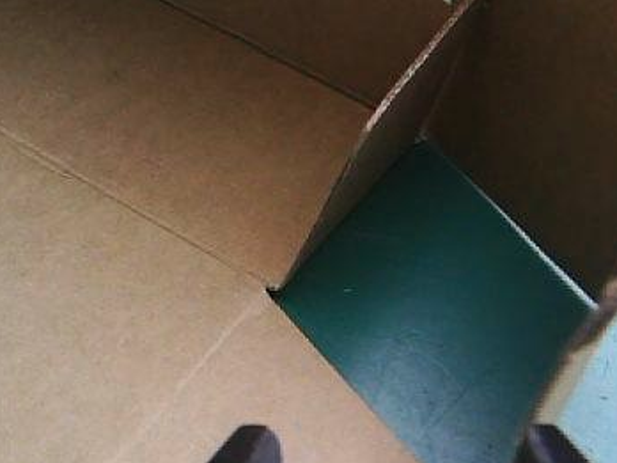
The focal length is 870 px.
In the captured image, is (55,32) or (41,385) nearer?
(41,385)

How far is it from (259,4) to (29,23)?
3.66 inches

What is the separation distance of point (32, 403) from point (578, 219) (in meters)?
0.182

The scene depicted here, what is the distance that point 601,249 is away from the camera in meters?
0.289

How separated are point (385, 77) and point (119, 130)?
0.102 metres

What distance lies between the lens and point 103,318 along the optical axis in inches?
11.06

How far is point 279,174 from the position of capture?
0.324m

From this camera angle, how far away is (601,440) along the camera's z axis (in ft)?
0.864

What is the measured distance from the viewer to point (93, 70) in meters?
0.352

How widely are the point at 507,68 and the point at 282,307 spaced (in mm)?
108

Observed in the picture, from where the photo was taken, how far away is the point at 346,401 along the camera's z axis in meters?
0.267

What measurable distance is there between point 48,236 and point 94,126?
53 mm

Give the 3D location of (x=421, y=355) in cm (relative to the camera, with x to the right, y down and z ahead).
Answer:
(3.6, 4.0, 27.9)

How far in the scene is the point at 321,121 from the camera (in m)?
0.343

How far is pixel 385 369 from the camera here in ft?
0.903

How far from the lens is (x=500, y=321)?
28.9cm

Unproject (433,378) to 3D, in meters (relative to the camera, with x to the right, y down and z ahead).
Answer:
(0.040, 0.047, 0.274)

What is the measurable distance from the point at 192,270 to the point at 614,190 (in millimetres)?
140

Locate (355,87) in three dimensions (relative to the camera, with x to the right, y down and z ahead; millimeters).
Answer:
(19, -58, 353)

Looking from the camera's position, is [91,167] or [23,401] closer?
[23,401]
